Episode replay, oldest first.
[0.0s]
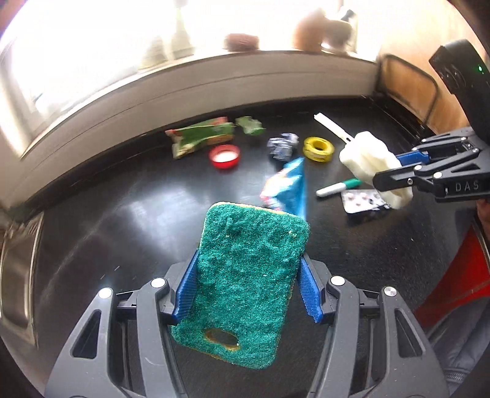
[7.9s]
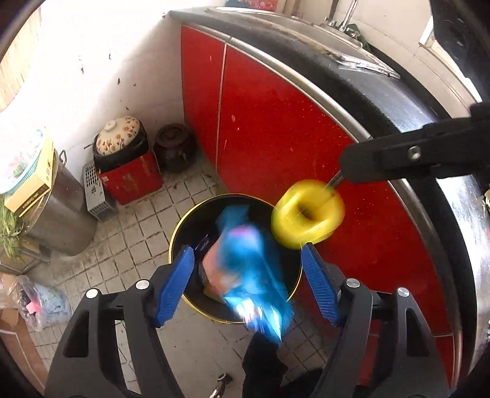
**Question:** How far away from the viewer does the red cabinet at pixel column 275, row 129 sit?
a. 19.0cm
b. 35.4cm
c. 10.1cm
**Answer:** b. 35.4cm

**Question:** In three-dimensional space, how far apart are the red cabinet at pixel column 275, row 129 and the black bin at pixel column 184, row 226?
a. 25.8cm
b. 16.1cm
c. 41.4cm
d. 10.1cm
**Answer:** a. 25.8cm

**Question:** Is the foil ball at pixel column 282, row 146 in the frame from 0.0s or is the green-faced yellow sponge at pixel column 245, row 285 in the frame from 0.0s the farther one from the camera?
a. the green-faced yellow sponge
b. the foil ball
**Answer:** b. the foil ball

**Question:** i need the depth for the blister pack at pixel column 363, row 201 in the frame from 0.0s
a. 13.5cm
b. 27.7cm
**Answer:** b. 27.7cm

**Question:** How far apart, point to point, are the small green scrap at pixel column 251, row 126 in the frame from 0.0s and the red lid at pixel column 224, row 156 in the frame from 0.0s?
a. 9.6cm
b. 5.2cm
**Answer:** a. 9.6cm

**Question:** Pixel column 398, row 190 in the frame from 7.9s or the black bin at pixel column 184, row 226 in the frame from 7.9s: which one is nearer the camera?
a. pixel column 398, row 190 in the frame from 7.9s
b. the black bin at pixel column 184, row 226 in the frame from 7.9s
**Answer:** a. pixel column 398, row 190 in the frame from 7.9s

